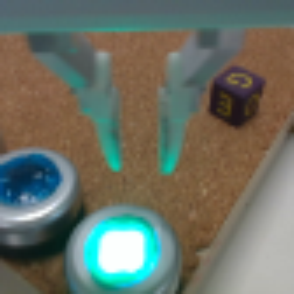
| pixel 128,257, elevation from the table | 0.038 metres |
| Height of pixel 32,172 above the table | 0.037 metres |
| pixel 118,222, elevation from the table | 0.038 metres |
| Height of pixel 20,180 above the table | 0.036 metres |
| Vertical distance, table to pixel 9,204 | 0.037 metres |
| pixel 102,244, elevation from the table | 0.038 metres |
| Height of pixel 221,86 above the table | 0.035 metres |
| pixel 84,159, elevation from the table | 0.000 metres |
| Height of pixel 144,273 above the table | 0.034 metres |
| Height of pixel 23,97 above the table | 0.000 metres |
